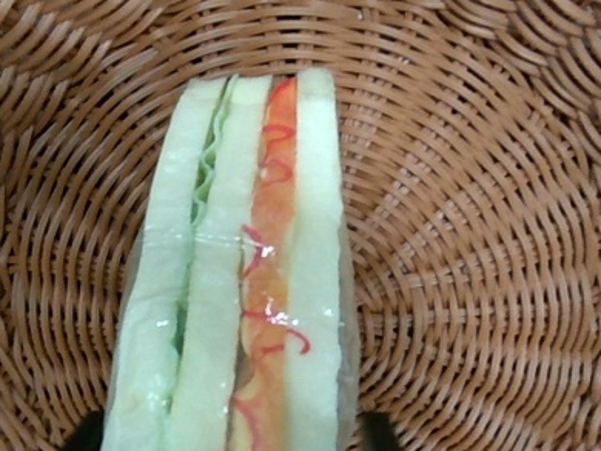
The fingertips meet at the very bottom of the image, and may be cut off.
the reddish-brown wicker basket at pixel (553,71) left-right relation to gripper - right
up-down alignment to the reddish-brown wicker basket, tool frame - up: 102 mm
